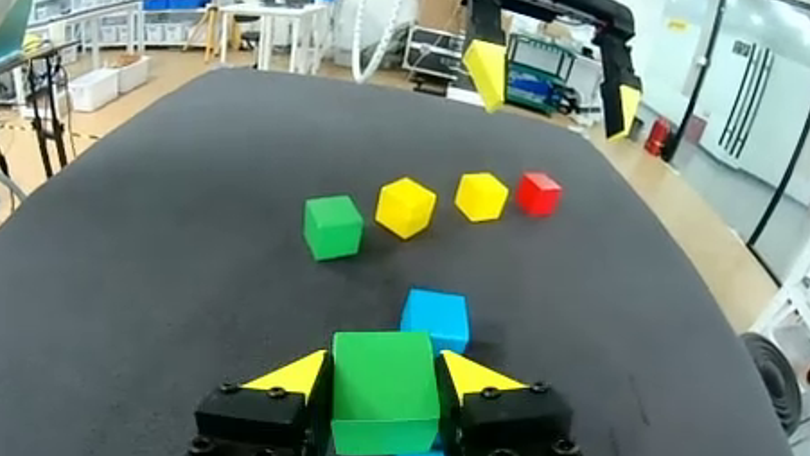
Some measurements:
Prompt: To lose sight of the red cube seen at (539, 194) as quickly as possible by panning, which way should the camera go, right or left?
Response: left

Prompt: Seen from the camera, does reaching the red cube seen at (539, 194) from its right put the hand between the yellow cube seen at (405, 209) and the red cube seen at (539, 194)?
Response: no

Prompt: To stretch a string straight from the camera to one object, which needs the shorter string, the red cube seen at (539, 194) or the blue cube seen at (435, 313)?
Response: the blue cube

